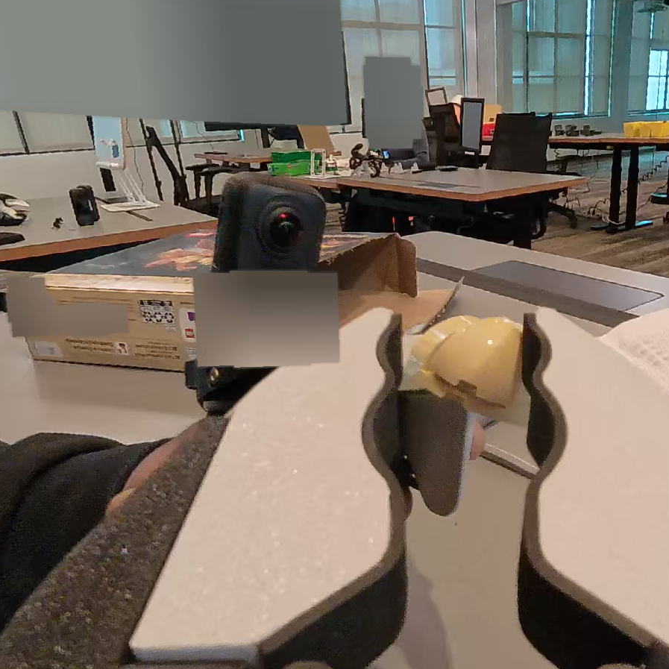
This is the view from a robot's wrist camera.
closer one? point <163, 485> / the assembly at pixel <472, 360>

point <163, 485>

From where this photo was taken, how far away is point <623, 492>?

7 centimeters

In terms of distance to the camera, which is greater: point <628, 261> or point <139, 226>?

point <628, 261>

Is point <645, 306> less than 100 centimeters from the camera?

yes

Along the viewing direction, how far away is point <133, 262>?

67 centimeters

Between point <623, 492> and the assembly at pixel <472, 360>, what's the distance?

6 centimeters

